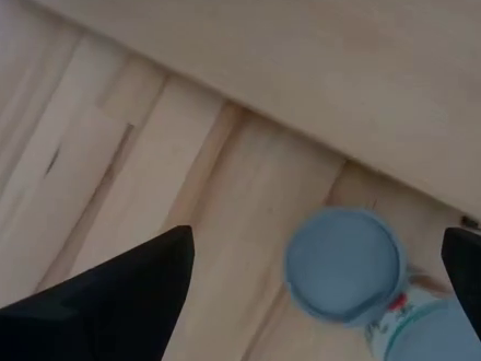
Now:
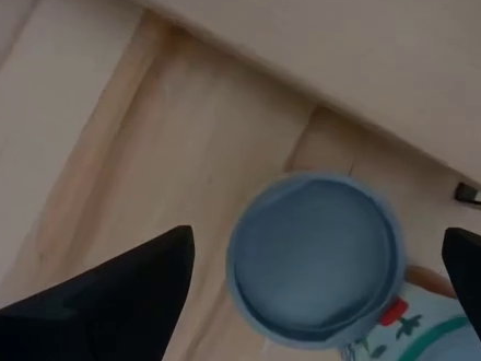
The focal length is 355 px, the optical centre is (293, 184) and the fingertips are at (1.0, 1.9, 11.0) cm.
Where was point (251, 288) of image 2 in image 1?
[301, 284]
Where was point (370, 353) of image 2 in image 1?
[380, 331]
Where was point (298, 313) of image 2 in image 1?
[333, 302]
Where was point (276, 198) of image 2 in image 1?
[314, 225]
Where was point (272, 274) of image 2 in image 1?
[315, 275]
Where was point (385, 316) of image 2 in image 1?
[392, 305]
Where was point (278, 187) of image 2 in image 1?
[317, 217]
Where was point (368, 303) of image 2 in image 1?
[382, 296]
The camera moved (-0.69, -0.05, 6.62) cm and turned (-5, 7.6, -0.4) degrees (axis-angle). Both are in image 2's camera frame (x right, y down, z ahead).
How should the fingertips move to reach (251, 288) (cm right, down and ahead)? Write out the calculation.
Match in image 1: (301, 284)
Lens distortion: small
With the camera's turn undone = (301, 284) rotated by (5, -7.6, 0.4) degrees = (253, 252)
Disparity in y = 252 − 288 = -36 px
Pixels from centre = 252 − 184 = 68 px
Depth = (focal length × move down − pixels from centre × move ahead) ÷ disparity = (355 × (-0.05) − 68 × 6.62) ÷ (-36) = (-17.75 − 450.16) ÷ (-36) = -467.91 ÷ (-36) = 13.0 cm
Right of the camera = (x − centre x) × depth ÷ focal length = (251 − 293) × 13.0 ÷ 355 = -1.5 cm
Down from the camera = (y − centre y) × depth ÷ focal length = (288 − 184) × 13.0 ÷ 355 = 3.8 cm
Offset = (right, down, depth) − fingertips = (-1.5, 3.8, 13.0) − (1.0, 1.9, 11.0) = (-2.5, 1.9, 2.0) cm
If I closed now, would that point be between the fingertips? no
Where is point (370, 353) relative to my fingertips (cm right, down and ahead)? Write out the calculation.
Match in image 1: (380, 331)
Lens distortion: small
With the camera's turn undone = (380, 331) rotated by (5, -7.6, 0.4) degrees = (329, 293)
Disparity in y = 293 − 353 = -60 px
Pixels from centre = 293 − 184 = 109 px
Depth = (focal length × move down − pixels from centre × move ahead) ÷ disparity = (355 × (-0.05) − 109 × 6.62) ÷ (-60) = (-17.75 − 721.58) ÷ (-60) = -739.33 ÷ (-60) = 12.3 cm
Right of the camera = (x − centre x) × depth ÷ focal length = (370 − 293) × 12.3 ÷ 355 = 2.7 cm
Down from the camera = (y − centre y) × depth ÷ focal length = (353 − 184) × 12.3 ÷ 355 = 5.9 cm
Offset = (right, down, depth) − fingertips = (2.7, 5.9, 12.3) − (1.0, 1.9, 11.0) = (1.7, 4.0, 1.3) cm
If I closed now, would that point be between the fingertips? no
